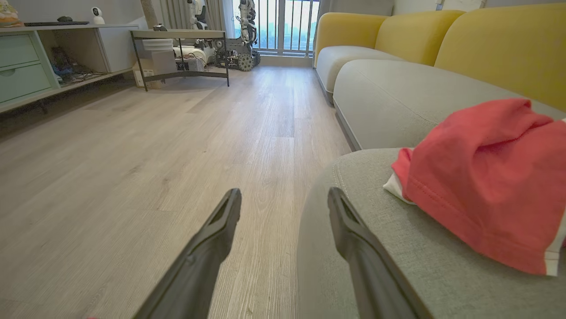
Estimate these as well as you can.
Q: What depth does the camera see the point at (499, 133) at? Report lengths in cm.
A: About 15.5 centimeters.
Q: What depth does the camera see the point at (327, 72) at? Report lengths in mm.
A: About 1666 millimeters.
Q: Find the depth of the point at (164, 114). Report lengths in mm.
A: About 1433 millimeters.
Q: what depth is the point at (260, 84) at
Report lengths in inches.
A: About 88.7 inches.
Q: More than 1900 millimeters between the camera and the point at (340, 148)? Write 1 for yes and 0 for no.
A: 0
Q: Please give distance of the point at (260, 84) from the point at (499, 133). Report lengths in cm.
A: About 226.0 centimeters.
